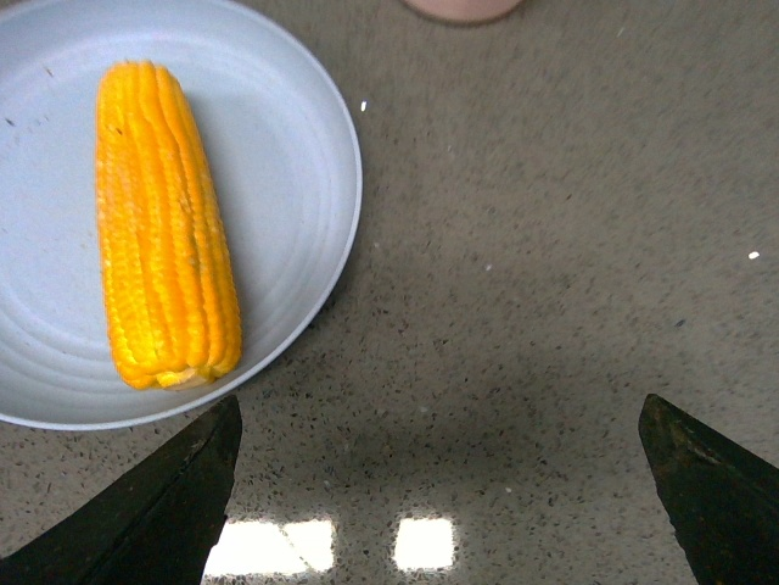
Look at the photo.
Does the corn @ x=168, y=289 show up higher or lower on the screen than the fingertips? higher
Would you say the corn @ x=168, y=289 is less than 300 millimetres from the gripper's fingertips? yes
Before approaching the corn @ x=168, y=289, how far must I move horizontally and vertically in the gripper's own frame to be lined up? 94 millimetres left, 21 millimetres down
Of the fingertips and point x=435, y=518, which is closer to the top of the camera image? the fingertips
